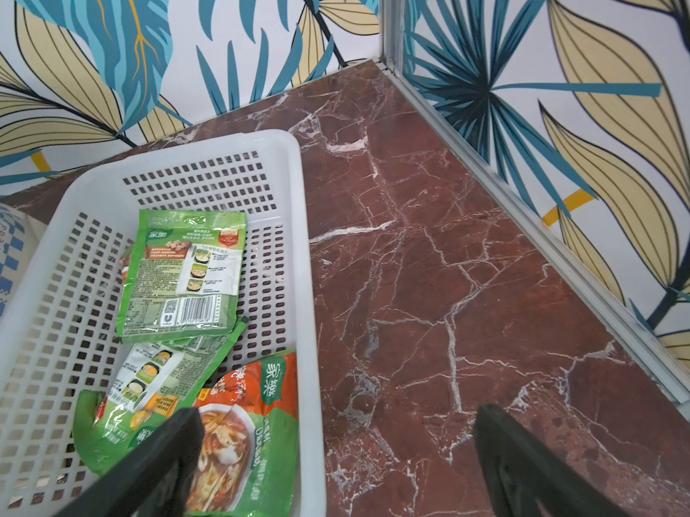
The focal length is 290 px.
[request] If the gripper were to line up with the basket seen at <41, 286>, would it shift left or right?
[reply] left
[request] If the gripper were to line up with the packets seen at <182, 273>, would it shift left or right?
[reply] left
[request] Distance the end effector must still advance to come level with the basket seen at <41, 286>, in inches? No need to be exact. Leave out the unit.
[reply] 6
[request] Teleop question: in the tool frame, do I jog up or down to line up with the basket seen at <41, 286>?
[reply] down
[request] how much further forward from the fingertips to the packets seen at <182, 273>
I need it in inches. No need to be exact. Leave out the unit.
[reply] 9
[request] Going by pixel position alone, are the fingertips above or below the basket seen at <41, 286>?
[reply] below
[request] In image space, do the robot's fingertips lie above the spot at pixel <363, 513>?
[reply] yes
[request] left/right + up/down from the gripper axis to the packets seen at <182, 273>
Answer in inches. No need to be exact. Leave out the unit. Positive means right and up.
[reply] -7, -3
